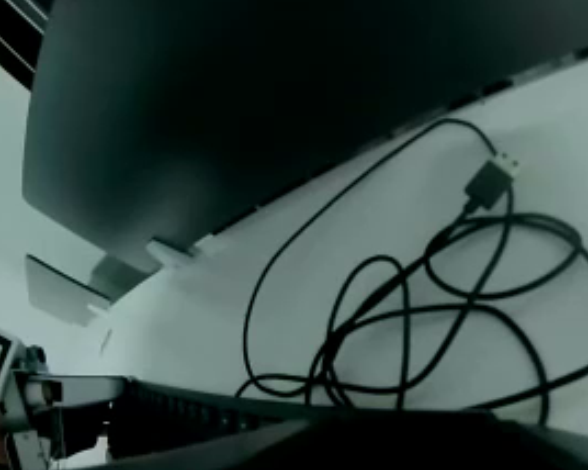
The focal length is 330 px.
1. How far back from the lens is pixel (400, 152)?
Pixel (400, 152) has a depth from the camera of 23.0 cm.
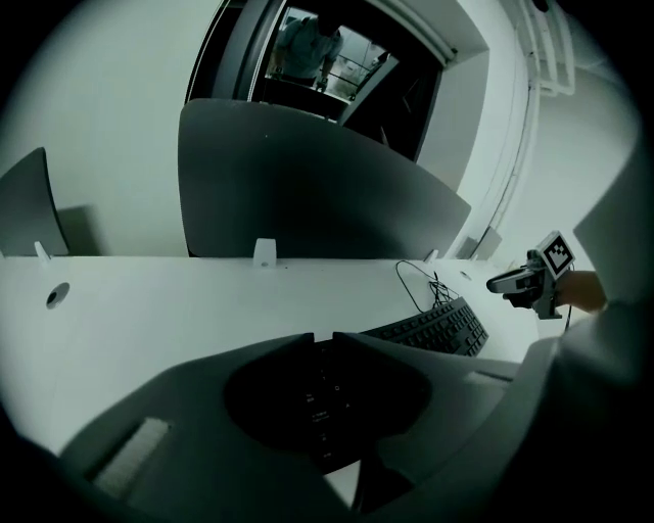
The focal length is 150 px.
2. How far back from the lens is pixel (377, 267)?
Pixel (377, 267) has a depth from the camera of 39.0 cm.
